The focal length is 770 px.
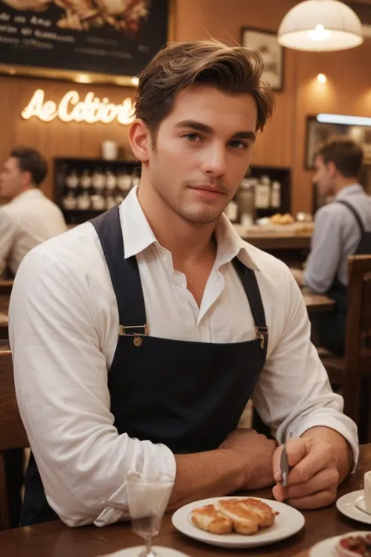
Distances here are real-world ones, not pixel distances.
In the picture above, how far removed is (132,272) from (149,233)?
0.33ft

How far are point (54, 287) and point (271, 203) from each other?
764 centimetres

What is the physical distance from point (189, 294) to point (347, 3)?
8.68 m

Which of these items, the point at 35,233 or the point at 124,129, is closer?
the point at 35,233

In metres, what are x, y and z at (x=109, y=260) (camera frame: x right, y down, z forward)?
(-0.16, -0.04, 1.59)

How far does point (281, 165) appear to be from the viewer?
9.44 metres

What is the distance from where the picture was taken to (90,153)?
788 cm

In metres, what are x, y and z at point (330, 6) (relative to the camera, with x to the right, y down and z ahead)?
(0.92, -1.71, 4.86)

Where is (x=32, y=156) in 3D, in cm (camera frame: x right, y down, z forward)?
(-122, -98, 616)

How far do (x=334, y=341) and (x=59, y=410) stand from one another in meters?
2.93

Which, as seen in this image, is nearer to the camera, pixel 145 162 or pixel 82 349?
pixel 82 349

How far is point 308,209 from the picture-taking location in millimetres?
9531

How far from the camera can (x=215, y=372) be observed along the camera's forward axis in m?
1.62

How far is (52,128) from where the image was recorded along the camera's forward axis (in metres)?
7.62

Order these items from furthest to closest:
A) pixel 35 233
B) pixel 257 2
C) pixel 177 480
pixel 257 2
pixel 35 233
pixel 177 480

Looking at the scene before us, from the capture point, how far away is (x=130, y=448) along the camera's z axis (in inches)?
56.0

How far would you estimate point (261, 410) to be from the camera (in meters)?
1.85

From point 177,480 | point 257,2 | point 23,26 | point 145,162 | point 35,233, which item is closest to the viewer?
point 177,480

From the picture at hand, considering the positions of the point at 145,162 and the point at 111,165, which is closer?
the point at 145,162

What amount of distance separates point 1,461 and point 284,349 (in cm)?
69

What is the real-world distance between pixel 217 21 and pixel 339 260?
501cm

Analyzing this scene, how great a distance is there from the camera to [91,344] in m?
1.49

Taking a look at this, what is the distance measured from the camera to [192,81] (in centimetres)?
160
